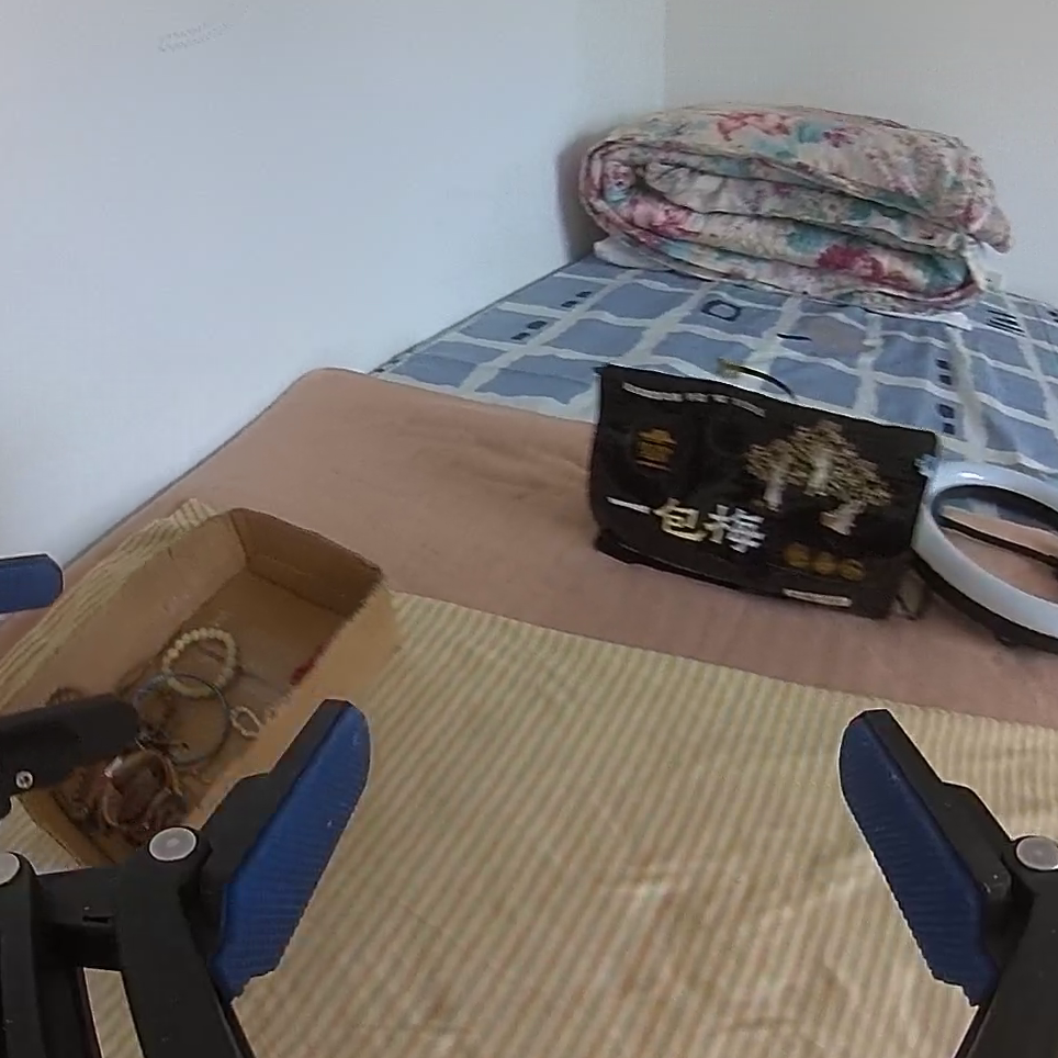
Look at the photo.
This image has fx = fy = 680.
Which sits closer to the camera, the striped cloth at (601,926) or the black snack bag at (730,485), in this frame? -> The striped cloth.
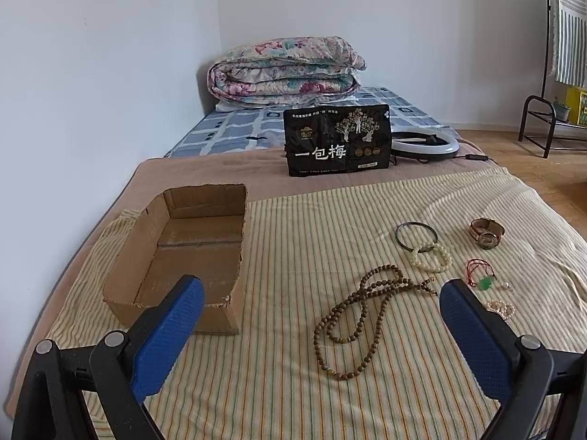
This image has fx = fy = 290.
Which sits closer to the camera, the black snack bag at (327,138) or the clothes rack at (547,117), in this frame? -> The black snack bag.
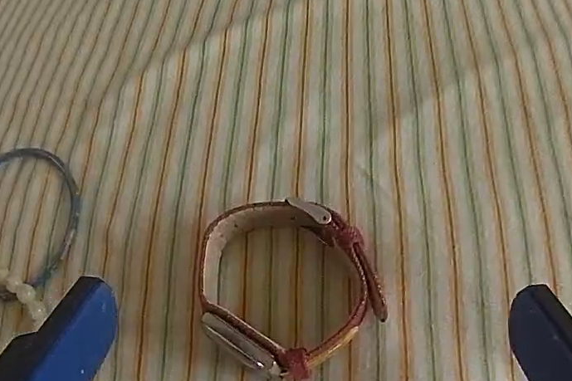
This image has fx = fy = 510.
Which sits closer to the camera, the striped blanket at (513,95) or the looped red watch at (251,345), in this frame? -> The looped red watch.
